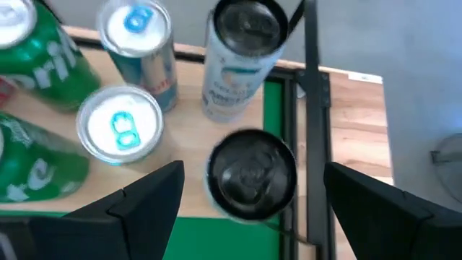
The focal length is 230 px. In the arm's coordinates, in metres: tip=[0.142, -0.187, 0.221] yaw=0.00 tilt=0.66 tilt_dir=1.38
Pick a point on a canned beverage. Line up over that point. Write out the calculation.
Canned beverage: at (251, 173)
Where the gripper would land: (245, 176)
Error right in the image ≈ 0.004 m
Error up in the image ≈ 0.002 m
Image right, in the arm's axes = (cos(yaw), sin(yaw)) = (cos(0.00), sin(0.00)) = (1.000, 0.000)
Image up, in the arm's axes = (-sin(yaw), cos(yaw)) = (0.000, 1.000)
Move = error right · image right + error up · image up = 0.004 · (1.000, 0.000) + 0.002 · (0.000, 1.000) = (0.004, 0.002) m
Goal = tip + move = (0.142, -0.187) + (0.004, 0.002) = (0.146, -0.185) m
Distance to move = √(0.004² + 0.002²) = 0.004 m
Lined up before moving (within 0.02 m)? 0.004 < 0.02, so yes
